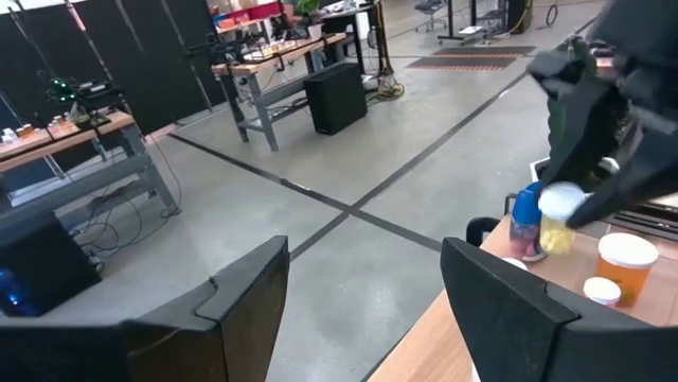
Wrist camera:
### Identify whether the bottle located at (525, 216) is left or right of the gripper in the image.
right

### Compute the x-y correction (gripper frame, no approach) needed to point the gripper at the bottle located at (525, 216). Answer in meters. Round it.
0.20 meters right, 0.10 meters down

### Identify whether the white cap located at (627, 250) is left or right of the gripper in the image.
right

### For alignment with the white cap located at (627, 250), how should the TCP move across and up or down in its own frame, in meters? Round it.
0.27 meters right, 0.11 meters down

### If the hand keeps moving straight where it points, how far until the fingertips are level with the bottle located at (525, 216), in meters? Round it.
approximately 0.26 meters

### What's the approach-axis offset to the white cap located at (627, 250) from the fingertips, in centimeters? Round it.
approximately 20 centimeters

